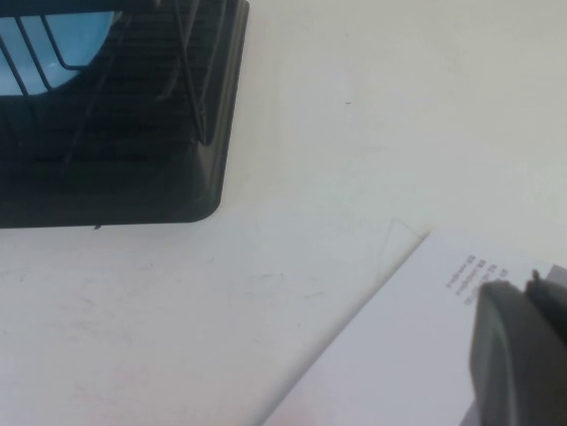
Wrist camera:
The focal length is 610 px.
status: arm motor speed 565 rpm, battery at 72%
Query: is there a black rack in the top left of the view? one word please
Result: yes
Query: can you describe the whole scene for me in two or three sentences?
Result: a black wire rack on a black tray sits at the top left of a pale surface, with something light blue in it. a white sheet with some small dark print lies at the bottom right, partly behind a dark gripper finger. the rest of the surface is mostly empty apart from a few small marks.
Query: Give me the range from the camera to the point at column 142, row 365.
Result: roughly 25.9 centimetres
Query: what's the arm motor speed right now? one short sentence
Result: the arm motor speed is 565 rpm.
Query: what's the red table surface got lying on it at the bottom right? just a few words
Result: the surface is whitish, with a white sheet
